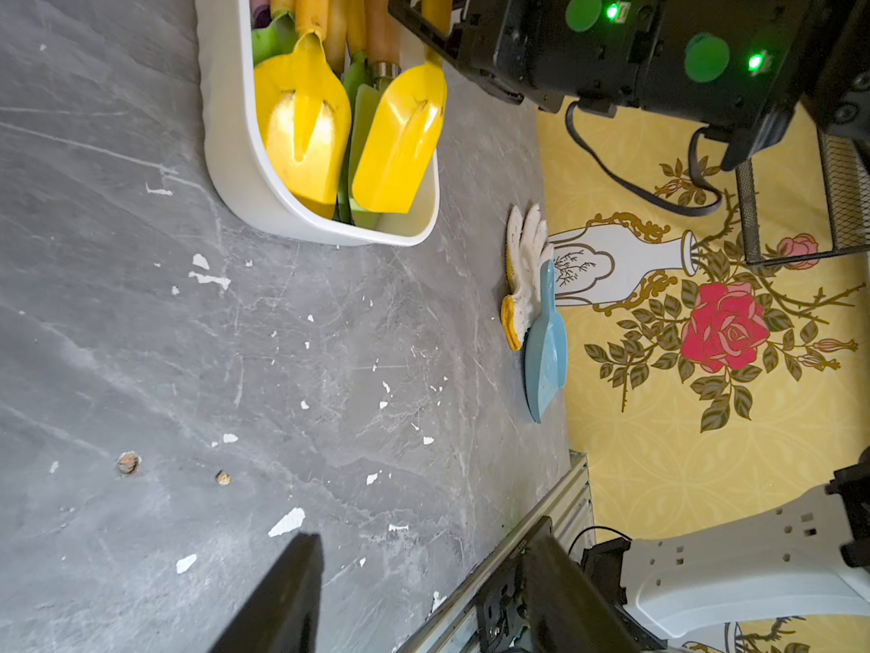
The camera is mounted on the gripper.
Centering the tool tip on the shovel at pixel 299,92 calls for a sideways translation of 0.063 m left.
To center the handle at pixel 381,39 on the tool axis, the gripper moves 0.022 m left and 0.111 m up.
From the wrist cam's viewpoint, getting the tool on the shovel at pixel 299,92 means going up.
